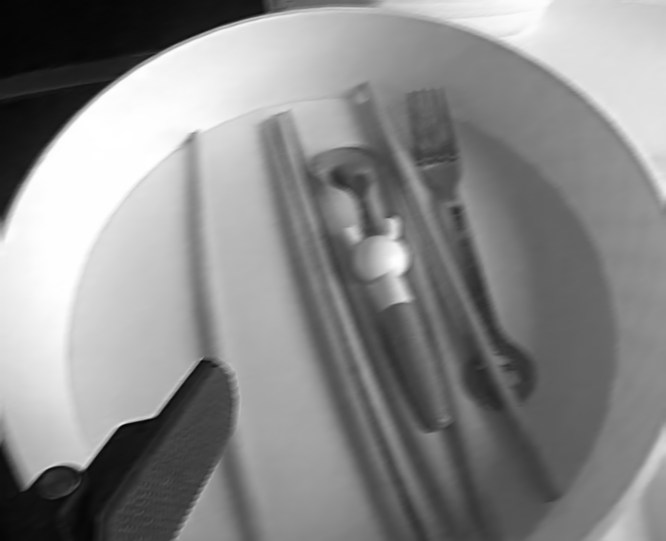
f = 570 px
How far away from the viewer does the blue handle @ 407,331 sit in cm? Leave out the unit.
22.4
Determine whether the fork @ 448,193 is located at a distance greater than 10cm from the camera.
Yes.
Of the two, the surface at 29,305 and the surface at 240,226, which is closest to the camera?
surface at 29,305
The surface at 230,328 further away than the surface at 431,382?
Yes.
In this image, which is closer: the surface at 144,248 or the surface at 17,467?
surface at 17,467
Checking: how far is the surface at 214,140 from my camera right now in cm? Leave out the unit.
30.4
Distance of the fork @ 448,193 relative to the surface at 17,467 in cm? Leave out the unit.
22.3
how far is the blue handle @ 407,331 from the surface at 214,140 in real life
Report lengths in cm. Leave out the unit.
15.7
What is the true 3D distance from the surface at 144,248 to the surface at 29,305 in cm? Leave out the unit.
6.9
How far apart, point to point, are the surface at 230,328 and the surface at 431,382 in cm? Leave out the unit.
9.1
